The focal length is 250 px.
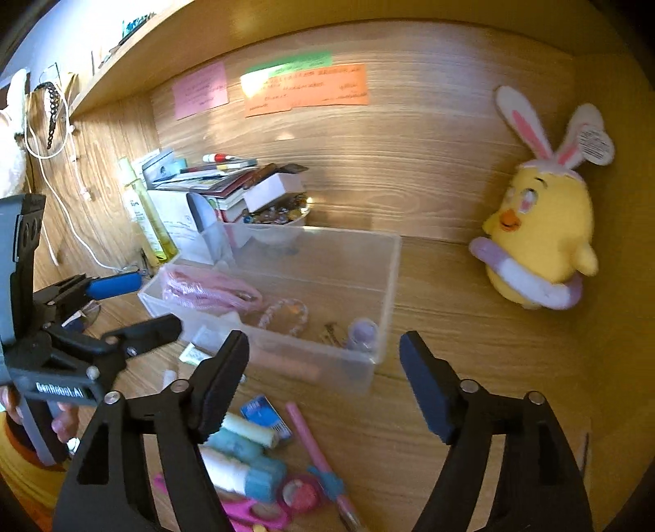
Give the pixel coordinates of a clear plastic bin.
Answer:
(385,287)

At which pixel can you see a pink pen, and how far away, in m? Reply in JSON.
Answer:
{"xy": [307, 434], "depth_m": 0.176}

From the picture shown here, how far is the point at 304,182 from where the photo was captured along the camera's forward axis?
0.405m

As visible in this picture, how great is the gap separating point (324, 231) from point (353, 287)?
0.080 m

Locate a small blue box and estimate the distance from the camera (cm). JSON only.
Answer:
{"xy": [266, 413], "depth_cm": 19.2}

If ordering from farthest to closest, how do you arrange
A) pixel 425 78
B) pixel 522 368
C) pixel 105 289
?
pixel 425 78 > pixel 522 368 > pixel 105 289

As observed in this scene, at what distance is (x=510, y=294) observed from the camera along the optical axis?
0.236 meters

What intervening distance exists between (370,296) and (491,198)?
238 mm

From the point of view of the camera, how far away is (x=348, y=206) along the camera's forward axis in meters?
0.404

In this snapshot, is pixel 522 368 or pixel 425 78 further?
pixel 425 78

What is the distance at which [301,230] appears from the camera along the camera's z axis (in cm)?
30.2

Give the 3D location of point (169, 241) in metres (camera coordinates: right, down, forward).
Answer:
(-0.275, -0.056, 0.395)

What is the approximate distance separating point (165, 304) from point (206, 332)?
2.05 inches

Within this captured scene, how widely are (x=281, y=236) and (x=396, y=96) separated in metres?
0.249

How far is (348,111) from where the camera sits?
0.310 metres

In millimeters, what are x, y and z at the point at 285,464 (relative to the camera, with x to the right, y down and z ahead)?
(-29, 154, 161)

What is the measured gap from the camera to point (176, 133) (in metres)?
0.414

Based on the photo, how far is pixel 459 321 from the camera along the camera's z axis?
25.4 centimetres

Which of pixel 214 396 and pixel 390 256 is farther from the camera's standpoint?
pixel 390 256

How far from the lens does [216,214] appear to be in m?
0.367
